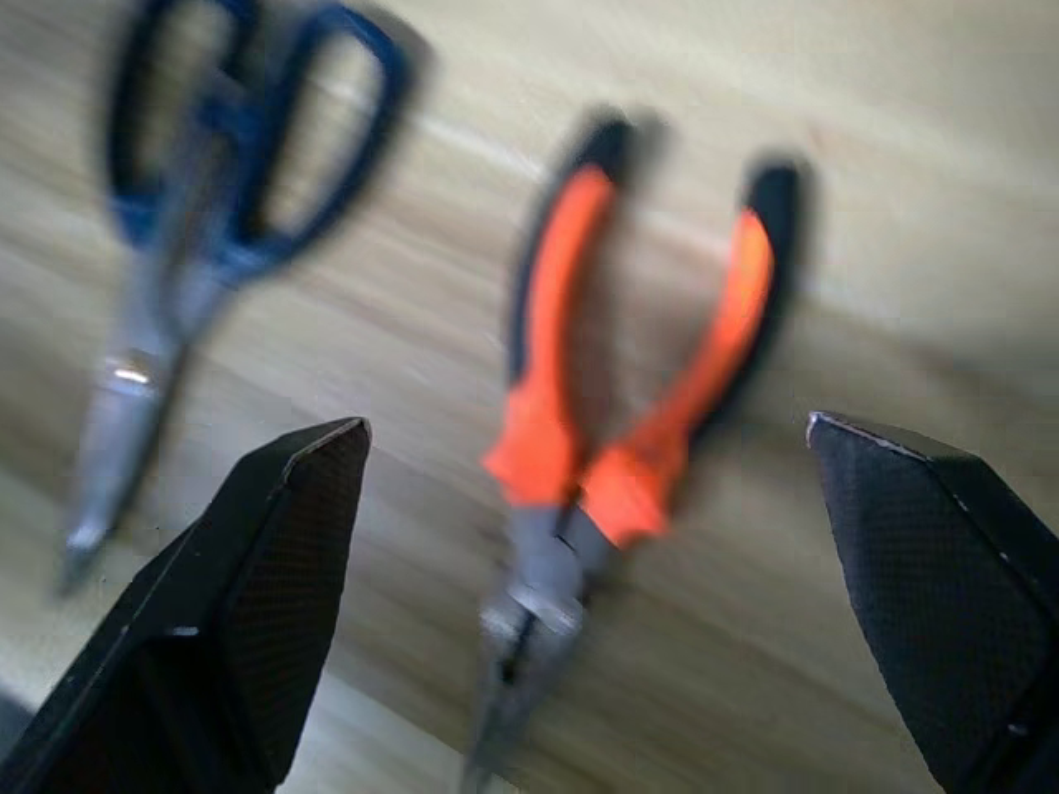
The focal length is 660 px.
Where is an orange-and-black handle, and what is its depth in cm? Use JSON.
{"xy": [535, 459], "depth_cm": 15.1}
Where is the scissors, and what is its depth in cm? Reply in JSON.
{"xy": [189, 215], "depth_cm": 18.3}
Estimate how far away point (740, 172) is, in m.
0.159
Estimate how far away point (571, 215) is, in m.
0.151
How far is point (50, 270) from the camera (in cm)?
19.7
